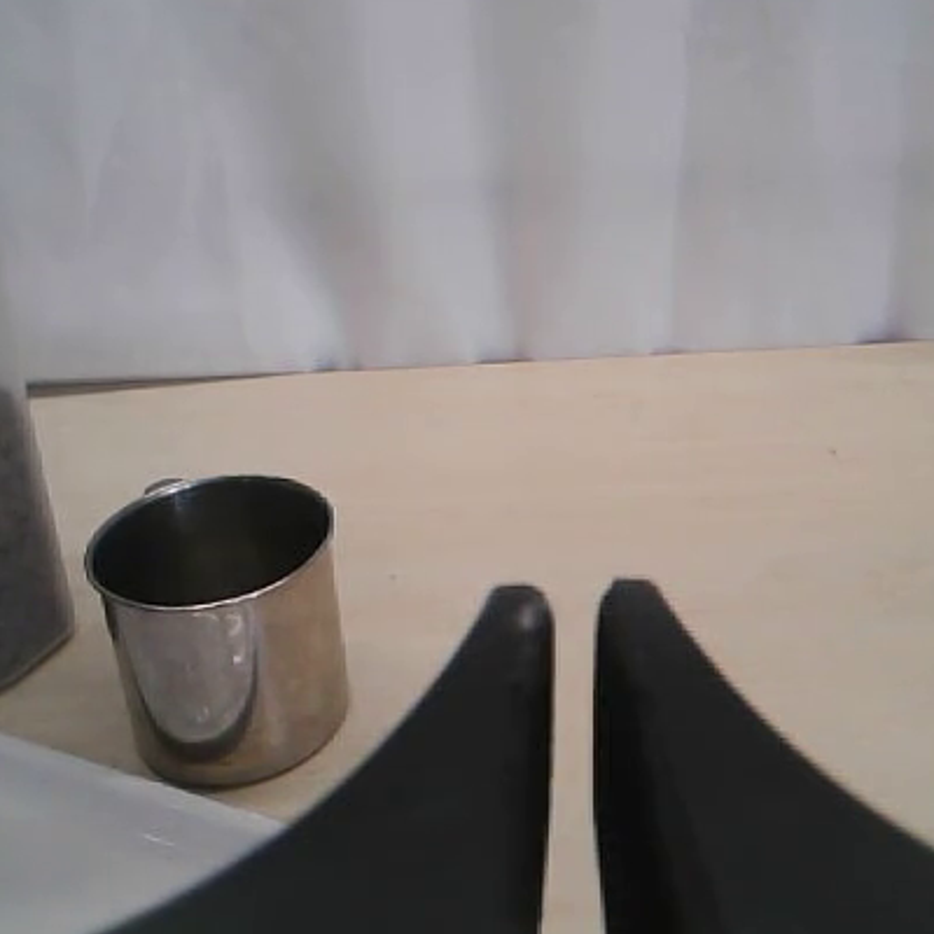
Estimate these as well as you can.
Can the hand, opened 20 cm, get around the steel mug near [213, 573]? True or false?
true
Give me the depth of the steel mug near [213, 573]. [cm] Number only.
44.2
